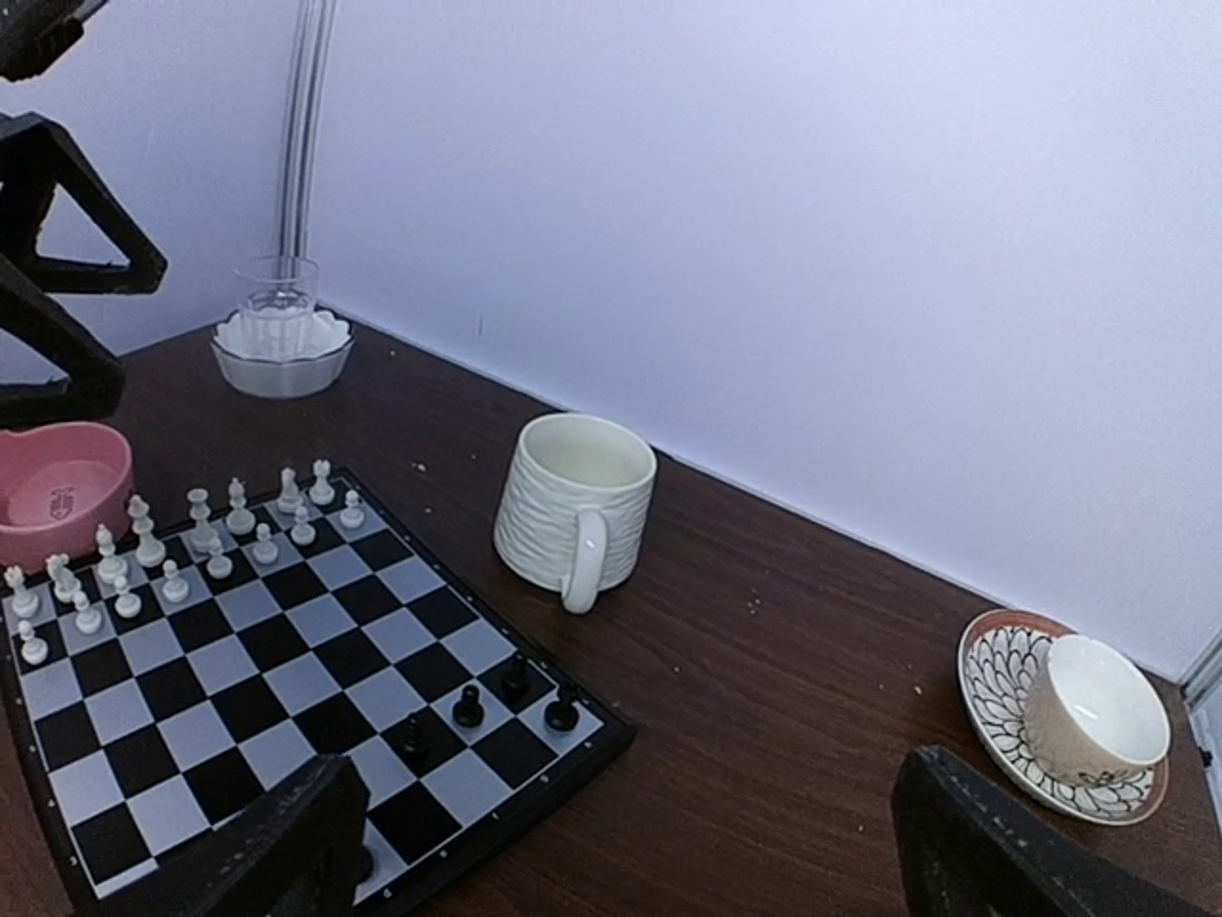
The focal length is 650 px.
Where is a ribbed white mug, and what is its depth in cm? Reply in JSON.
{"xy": [579, 488], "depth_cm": 37.9}
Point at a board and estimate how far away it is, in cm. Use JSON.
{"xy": [155, 725], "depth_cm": 23.6}
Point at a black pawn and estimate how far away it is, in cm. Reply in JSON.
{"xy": [468, 711], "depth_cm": 30.0}
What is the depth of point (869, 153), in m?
0.47
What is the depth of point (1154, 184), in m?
0.37
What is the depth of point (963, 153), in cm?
43.7
